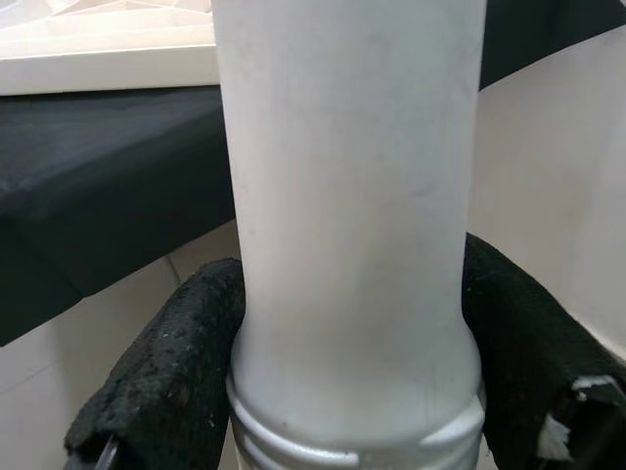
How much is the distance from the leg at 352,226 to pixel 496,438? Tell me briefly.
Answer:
Going straight from the leg at 352,226 to pixel 496,438 covers 4 cm.
